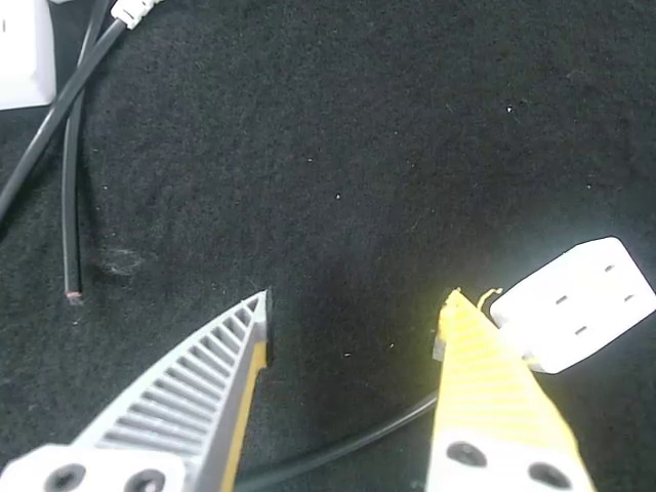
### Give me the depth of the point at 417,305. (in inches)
6.7

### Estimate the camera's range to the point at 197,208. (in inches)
6.6

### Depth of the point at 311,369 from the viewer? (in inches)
6.3

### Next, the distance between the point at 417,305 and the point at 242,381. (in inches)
3.3

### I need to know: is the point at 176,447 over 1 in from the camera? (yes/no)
yes

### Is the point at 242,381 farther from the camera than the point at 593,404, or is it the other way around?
point at 593,404

